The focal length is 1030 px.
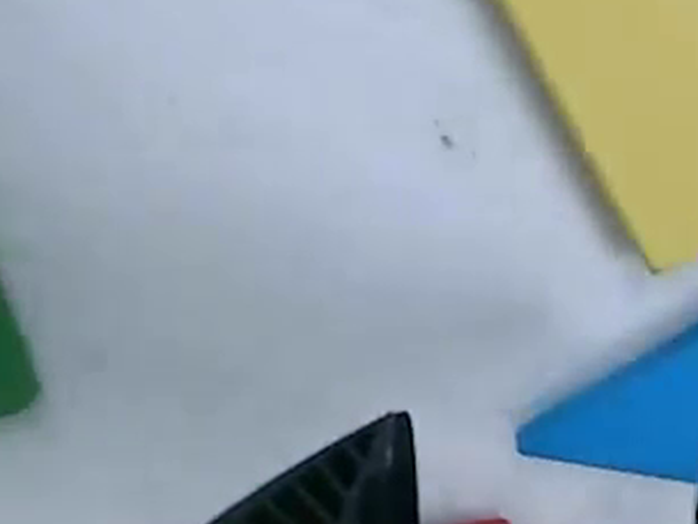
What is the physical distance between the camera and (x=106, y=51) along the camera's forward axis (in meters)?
0.149

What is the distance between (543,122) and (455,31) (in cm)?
1.7

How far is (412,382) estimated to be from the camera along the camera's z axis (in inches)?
6.27

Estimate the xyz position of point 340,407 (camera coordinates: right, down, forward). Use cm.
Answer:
(-0.1, 2.3, 16.2)

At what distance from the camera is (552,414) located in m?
0.155

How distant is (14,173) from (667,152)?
0.093m

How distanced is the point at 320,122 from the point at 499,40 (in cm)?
2.8

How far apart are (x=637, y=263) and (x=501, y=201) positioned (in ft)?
0.072

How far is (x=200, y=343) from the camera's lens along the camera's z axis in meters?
0.162

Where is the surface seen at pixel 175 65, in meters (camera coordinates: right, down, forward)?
(-0.024, -0.027, 0.149)

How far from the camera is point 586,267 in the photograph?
14.9 cm

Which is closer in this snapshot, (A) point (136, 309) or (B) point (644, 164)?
(B) point (644, 164)

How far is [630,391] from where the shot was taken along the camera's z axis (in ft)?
0.489

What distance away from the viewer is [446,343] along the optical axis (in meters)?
0.156

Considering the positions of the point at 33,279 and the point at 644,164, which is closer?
the point at 644,164

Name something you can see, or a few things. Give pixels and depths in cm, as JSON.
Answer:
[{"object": "small blue triangle", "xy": [669, 391], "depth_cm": 14.8}]

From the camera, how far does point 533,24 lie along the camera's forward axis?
13.5cm
